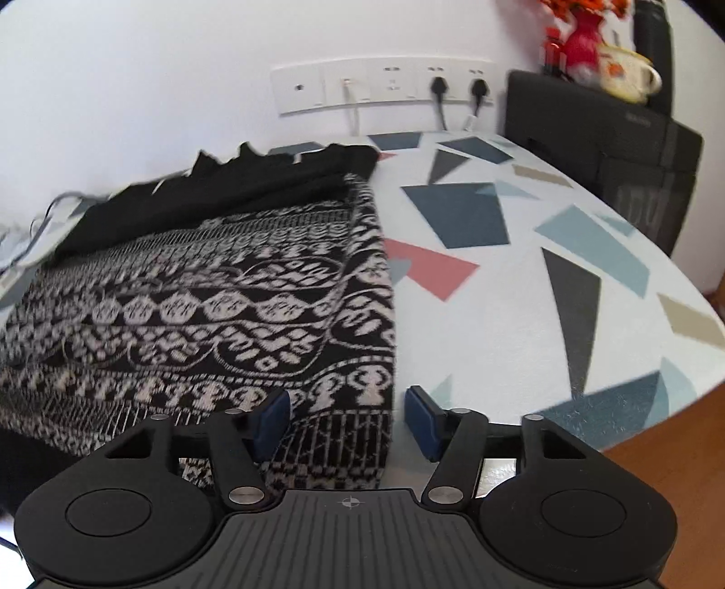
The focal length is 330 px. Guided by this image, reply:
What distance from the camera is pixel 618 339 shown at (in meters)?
0.18

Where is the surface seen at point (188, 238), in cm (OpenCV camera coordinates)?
(-16.5, -8.3, 32.7)

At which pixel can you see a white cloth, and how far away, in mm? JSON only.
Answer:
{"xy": [521, 317], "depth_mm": 206}

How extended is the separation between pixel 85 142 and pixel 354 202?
2.224 feet

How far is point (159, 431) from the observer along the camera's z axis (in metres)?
0.08

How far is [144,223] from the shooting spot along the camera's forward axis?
34.5cm

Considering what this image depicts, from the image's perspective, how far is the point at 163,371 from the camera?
192mm

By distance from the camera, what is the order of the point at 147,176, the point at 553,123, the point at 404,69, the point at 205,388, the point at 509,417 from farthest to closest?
the point at 147,176 → the point at 404,69 → the point at 553,123 → the point at 205,388 → the point at 509,417

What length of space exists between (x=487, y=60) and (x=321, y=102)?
0.35m

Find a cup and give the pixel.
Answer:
[629,77]

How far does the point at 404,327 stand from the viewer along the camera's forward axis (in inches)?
8.37

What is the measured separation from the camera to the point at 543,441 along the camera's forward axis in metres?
0.08

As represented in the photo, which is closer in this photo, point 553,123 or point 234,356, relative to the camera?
point 234,356

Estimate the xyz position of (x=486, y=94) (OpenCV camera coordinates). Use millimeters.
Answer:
(283, -442, 527)

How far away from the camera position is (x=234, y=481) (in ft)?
0.20

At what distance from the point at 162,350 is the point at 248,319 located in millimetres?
64

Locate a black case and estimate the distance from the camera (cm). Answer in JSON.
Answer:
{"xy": [597, 145], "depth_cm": 33.2}

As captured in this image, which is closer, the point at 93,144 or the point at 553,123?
the point at 553,123

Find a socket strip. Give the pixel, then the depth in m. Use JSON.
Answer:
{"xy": [385, 89], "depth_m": 0.533}

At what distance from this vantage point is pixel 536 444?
0.07m

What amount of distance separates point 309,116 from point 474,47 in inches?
14.41
